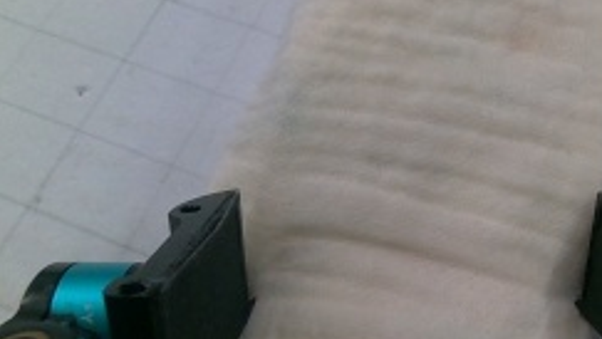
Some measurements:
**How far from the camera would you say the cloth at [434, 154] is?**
95 mm.

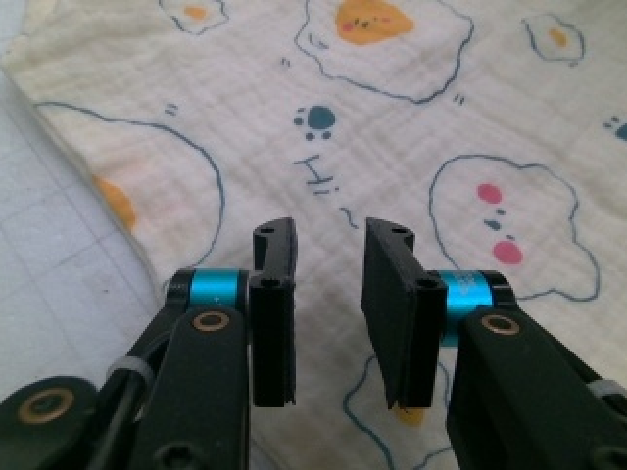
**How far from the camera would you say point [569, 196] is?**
146 mm.

